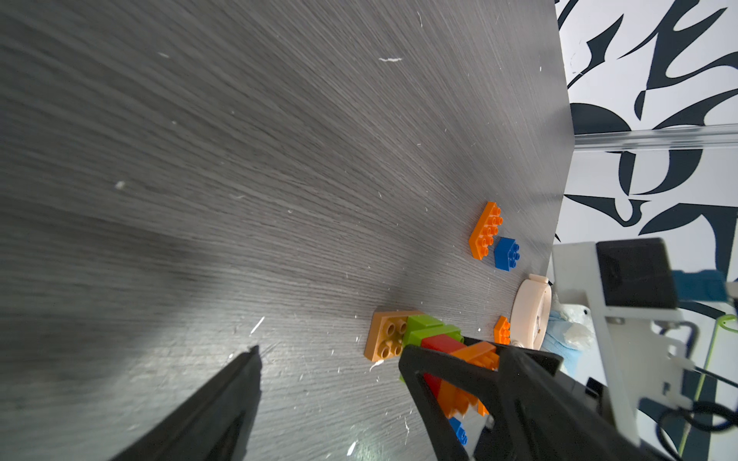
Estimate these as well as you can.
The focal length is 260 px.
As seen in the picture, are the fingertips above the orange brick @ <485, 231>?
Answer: no
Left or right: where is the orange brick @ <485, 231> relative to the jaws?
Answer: right
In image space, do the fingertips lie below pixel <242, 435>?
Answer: no
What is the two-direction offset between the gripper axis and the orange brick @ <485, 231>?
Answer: 13.2 centimetres to the right; 5.9 centimetres down
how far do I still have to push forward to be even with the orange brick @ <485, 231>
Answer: 20.6 centimetres
